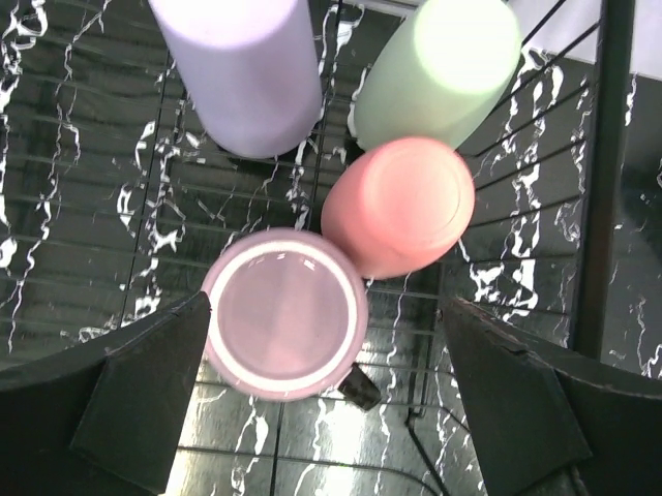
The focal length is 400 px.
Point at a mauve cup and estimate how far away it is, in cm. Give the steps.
Pixel: (288, 324)
Edge pixels: (286, 229), (294, 399)
Size in the image = √((294 − 286)² + (399 − 229)²) = 170 px
True size ≈ 8.0 cm
Distance = focal length × true size / size in the image = 400 × 8.0 / 170 = 18.8 cm
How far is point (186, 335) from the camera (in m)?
0.126
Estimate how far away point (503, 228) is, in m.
0.317
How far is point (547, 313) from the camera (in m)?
0.315
